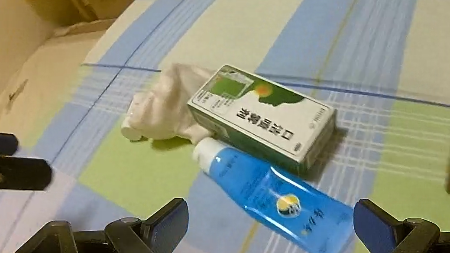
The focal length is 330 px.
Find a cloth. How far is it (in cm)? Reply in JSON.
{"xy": [157, 113], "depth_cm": 28.1}
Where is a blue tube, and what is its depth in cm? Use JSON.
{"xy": [314, 220], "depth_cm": 22.2}
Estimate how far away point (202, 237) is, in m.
0.240
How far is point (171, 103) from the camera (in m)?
0.282
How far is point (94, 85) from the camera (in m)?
0.426
